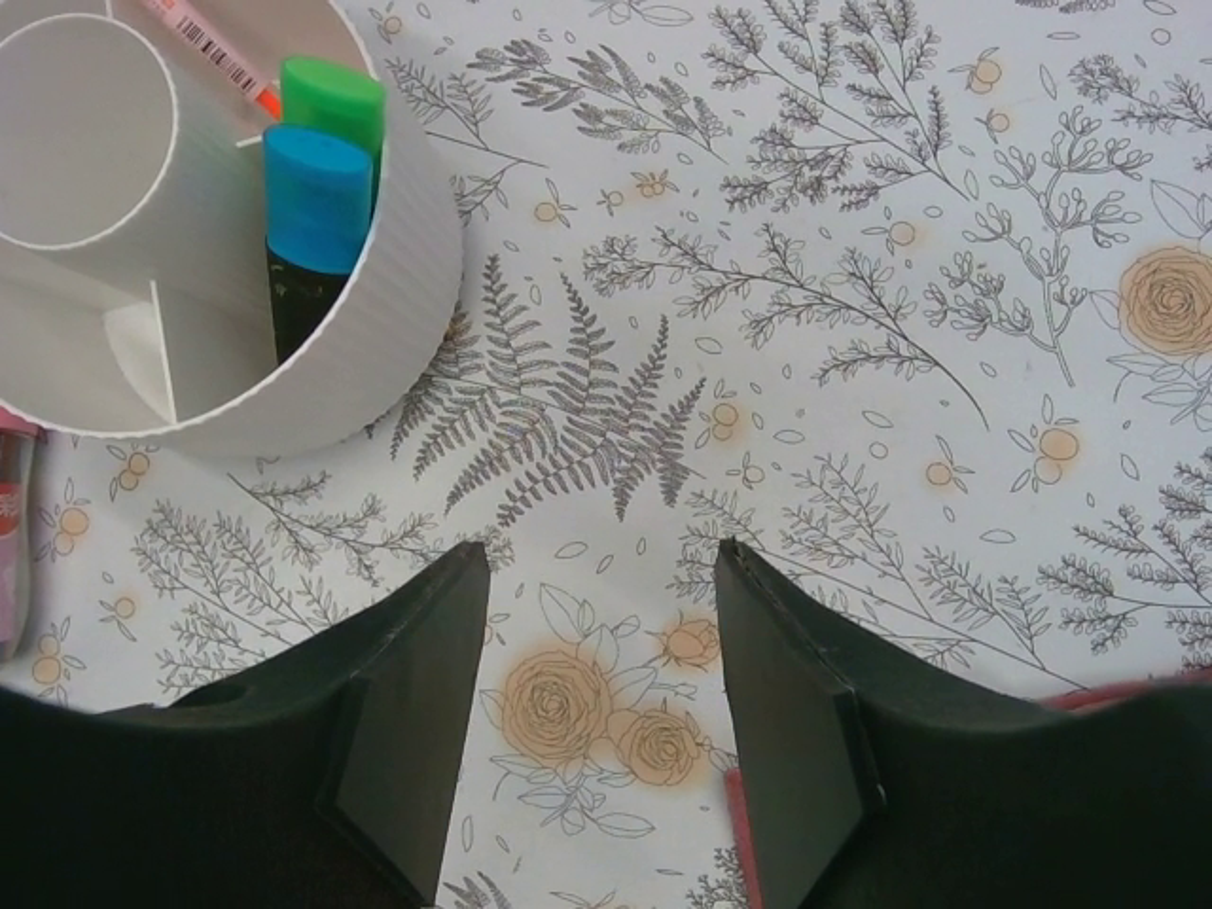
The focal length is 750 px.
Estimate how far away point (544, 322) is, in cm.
28.6
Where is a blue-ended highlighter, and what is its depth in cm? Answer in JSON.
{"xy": [317, 175], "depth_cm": 17.8}
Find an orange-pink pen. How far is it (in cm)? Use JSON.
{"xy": [209, 46], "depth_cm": 22.6}
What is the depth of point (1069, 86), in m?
0.270
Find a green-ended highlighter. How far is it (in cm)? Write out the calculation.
Location: (334, 99)
Opposite edges: (327, 133), (372, 77)
Size in pixels = sqrt((372 - 327)^2 + (133 - 77)^2) = 72 px
Real size: about 1.9 cm
Distance = focal length * real size / size in pixels = 750 * 1.9 / 72 = 19.8 cm
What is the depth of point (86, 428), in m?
0.206
